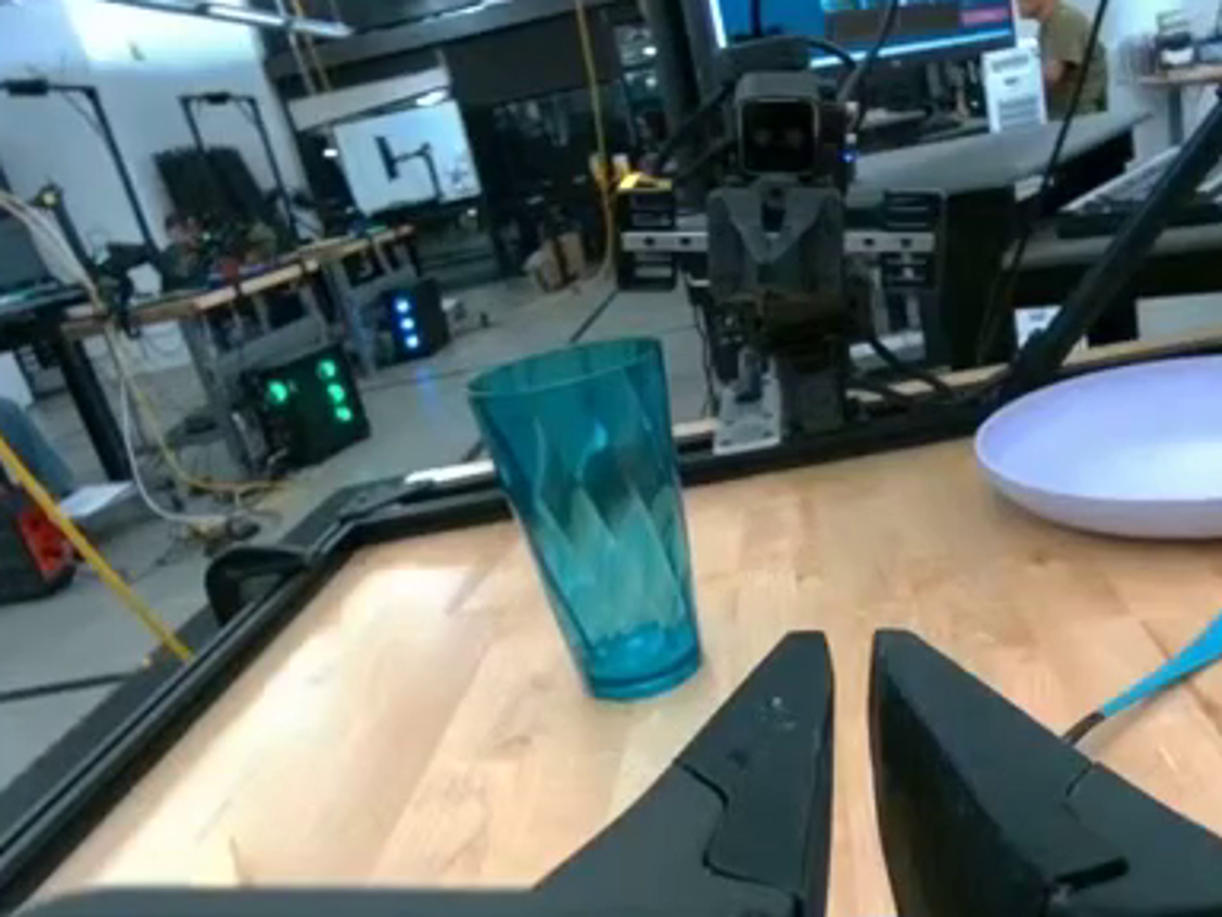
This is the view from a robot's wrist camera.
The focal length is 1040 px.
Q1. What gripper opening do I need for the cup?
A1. About 7.1 cm

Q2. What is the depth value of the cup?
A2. About 43.9 cm

